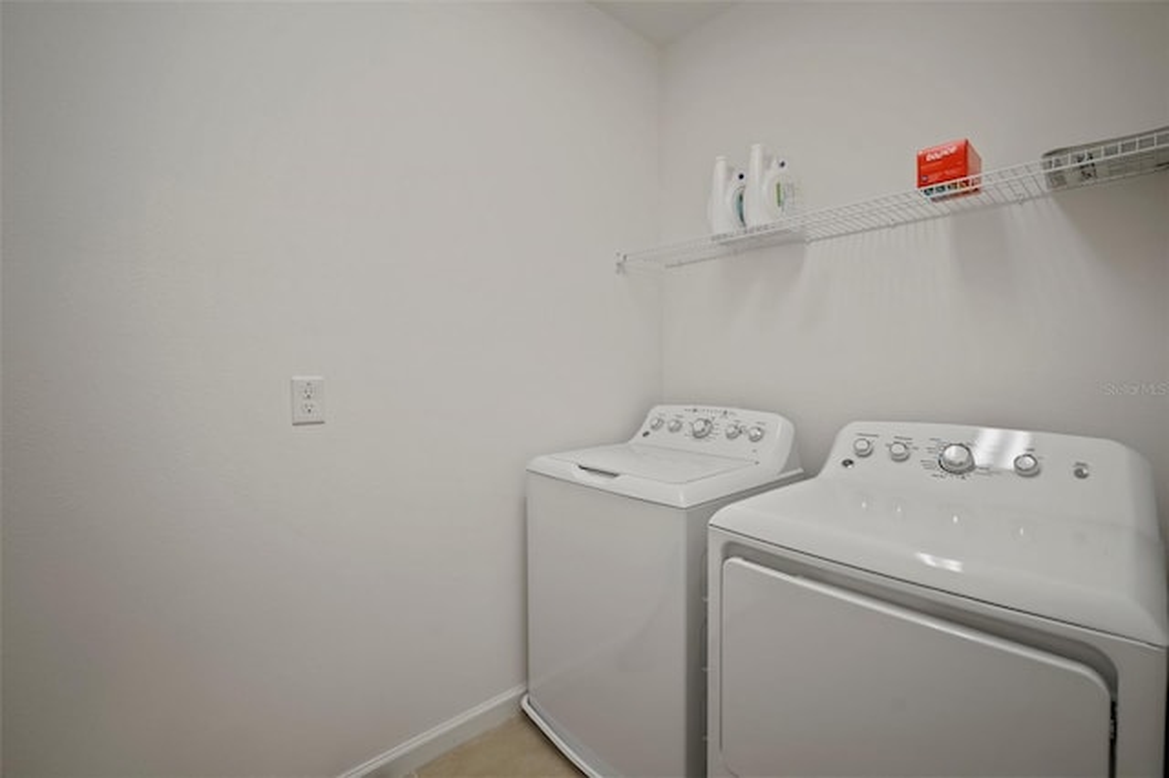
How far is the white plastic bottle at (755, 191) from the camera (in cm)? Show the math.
Opposite edges: (757, 143), (757, 227)
Real size ≈ 27.4 cm
Size in pixels = 227 − 143 = 84 px
Focal length ≈ 500 px
Depth = focal length × real size ÷ size in pixels = 500 × 27.4 ÷ 84 = 163.1 cm
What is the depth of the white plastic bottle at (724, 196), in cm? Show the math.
Opposite edges: (724, 156), (723, 236)
Real size ≈ 27.3 cm
Size in pixels = √((724 − 723)² + (236 − 156)²) = 80 px
Depth = focal length × real size ÷ size in pixels = 500 × 27.3 ÷ 80 = 170.6 cm
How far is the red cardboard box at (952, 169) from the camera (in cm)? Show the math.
Opposite edges: (915, 169), (981, 169)
Real size ≈ 16.0 cm
Size in pixels = 981 − 915 = 66 px
Depth = focal length × real size ÷ size in pixels = 500 × 16.0 ÷ 66 = 121.2 cm
